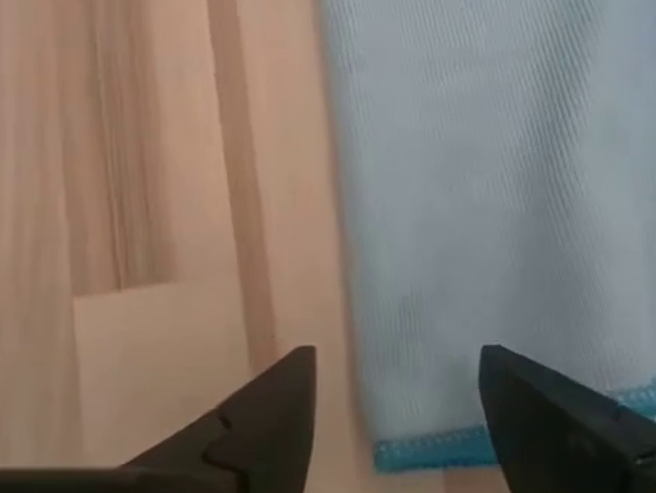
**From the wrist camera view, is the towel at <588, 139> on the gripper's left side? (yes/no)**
no

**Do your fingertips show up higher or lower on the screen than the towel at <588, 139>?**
lower

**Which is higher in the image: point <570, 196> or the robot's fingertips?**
point <570, 196>

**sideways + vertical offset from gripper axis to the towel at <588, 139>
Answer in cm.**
right by 5.3, up by 4.4

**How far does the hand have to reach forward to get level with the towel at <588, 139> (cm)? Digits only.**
4.2

